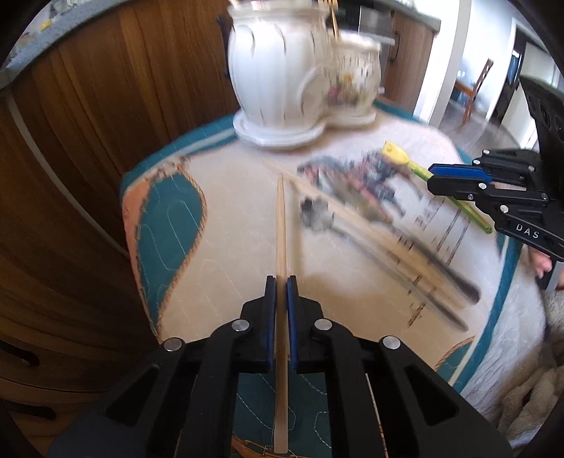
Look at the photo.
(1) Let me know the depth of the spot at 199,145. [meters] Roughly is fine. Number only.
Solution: 0.22
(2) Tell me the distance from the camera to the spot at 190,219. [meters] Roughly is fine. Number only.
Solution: 0.17
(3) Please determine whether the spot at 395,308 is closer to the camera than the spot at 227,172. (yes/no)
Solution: yes
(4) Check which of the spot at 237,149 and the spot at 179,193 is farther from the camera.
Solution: spot at 237,149
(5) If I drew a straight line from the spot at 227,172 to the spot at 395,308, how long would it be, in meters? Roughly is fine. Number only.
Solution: 0.19
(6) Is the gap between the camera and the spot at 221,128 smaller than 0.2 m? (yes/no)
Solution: no
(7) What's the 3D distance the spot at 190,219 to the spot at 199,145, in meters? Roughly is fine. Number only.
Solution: 0.10
